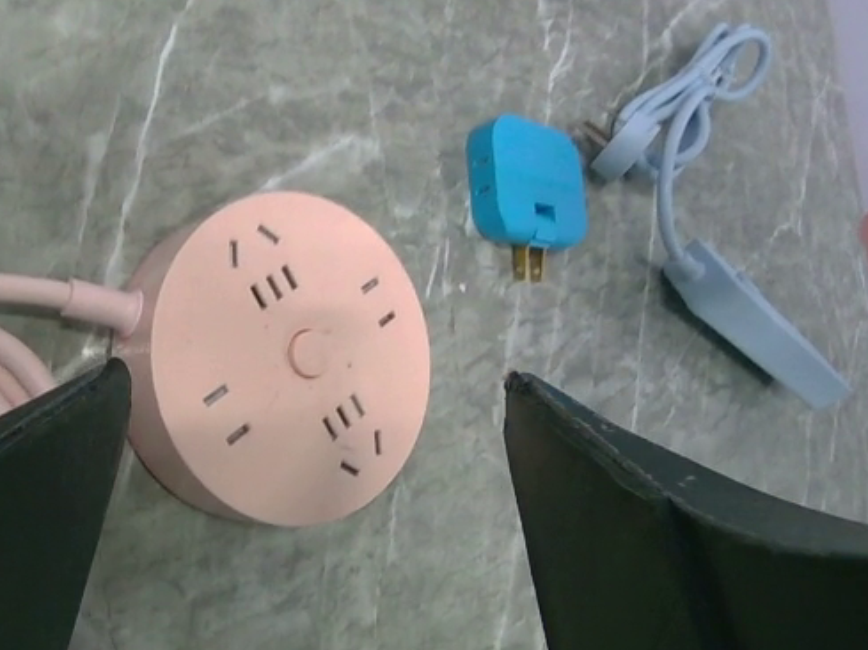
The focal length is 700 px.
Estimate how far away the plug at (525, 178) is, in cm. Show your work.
Actual size ≈ 7.4 cm
Opposite edges: (520, 118), (535, 279)
Size in the image = √((535 - 520)² + (279 - 118)²) = 162 px
Depth = focal length · actual size / size in the image = 700 · 7.4 / 162 = 32.0 cm
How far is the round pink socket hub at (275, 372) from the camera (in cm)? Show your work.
Actual size ≈ 9.5 cm
Opposite edges: (243, 199), (304, 524)
Size in the image = √((304 - 243)² + (524 - 199)²) = 331 px
Depth = focal length · actual size / size in the image = 700 · 9.5 / 331 = 20.1 cm
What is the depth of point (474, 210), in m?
0.308
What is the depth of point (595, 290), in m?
0.361
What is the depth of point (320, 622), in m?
0.232
